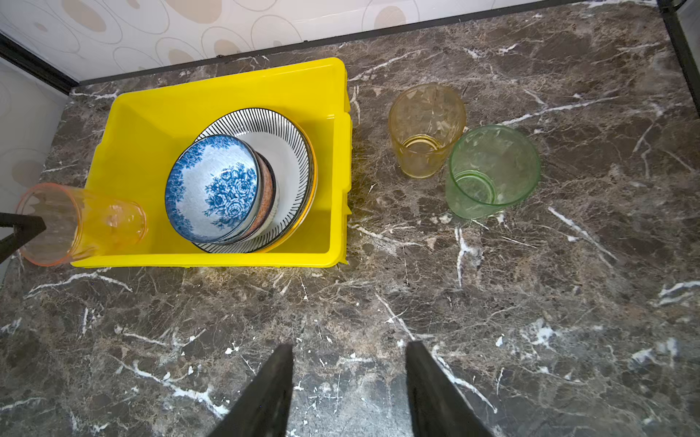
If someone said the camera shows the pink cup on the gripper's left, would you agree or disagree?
agree
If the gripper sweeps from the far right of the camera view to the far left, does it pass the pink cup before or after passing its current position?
after
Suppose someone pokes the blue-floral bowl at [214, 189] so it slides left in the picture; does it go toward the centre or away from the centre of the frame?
away from the centre
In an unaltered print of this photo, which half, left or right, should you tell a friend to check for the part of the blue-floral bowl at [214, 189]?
left
